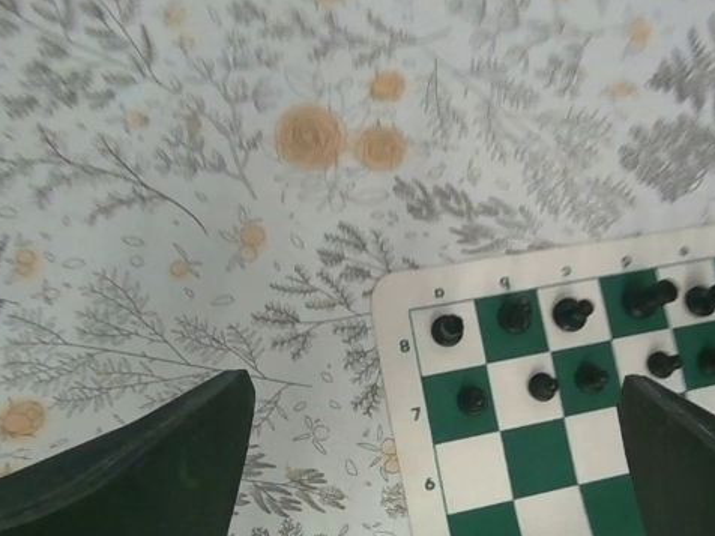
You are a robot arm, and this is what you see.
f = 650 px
Input: distance from pixel <457, 12> to the board at pixel <592, 440>? A rough figure will do.
Output: 0.27 m
Input: does the board at pixel <592, 440> sit further than 0.2 m away from the lens
True or false?
Output: true
Input: From the viewpoint of this shot, is pixel <98, 113> under 0.8 m away? True or false?
Output: true
Input: How far into the scene is pixel <164, 141>, counting from the camera? A rough figure will do.
Output: 0.38 m
Input: Checking: how far is pixel <631, 322> from pixel <331, 293>? A rough figure will do.
Output: 0.17 m
Input: I need the actual distance from pixel <430, 373> to pixel <502, 174>, not the on-screen one. A rough figure will do.
Output: 0.12 m
Input: Is the separation between pixel <457, 12> and the camera under 0.2 m? True or false?
Output: false
Input: What's the distance to pixel <631, 322> from the camera position? A rough figure will do.
Output: 0.35 m
